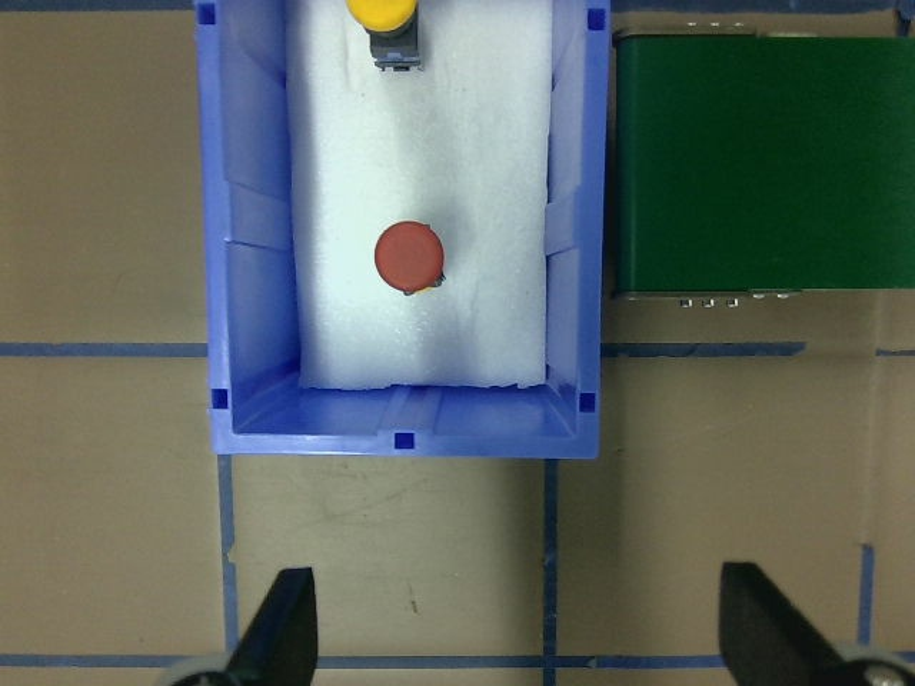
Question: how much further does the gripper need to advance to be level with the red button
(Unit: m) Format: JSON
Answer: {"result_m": 0.21}

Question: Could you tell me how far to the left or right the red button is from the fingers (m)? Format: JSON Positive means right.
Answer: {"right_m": -0.04}

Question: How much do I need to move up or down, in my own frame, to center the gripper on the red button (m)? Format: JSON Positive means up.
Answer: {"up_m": 0.09}

